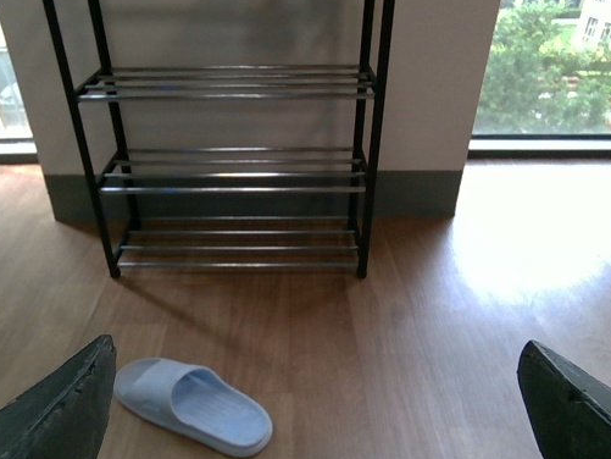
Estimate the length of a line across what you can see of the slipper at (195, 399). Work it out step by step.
Physical size ≈ 9.6 cm
Edges: (182, 432), (209, 368)
Size in pixels = √((209 − 182)² + (432 − 368)²) = 69 px
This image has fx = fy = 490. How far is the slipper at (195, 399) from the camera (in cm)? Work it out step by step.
Depth = focal length × physical size ÷ size in pixels = 490 × 9.6 ÷ 69 = 68.2 cm
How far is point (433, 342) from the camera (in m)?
0.81
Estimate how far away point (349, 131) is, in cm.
105.6
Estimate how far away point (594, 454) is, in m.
0.08
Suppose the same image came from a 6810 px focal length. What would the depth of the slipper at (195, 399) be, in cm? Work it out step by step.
Depth = focal length × physical size ÷ size in pixels = 6810 × 9.6 ÷ 69 = 947.5 cm
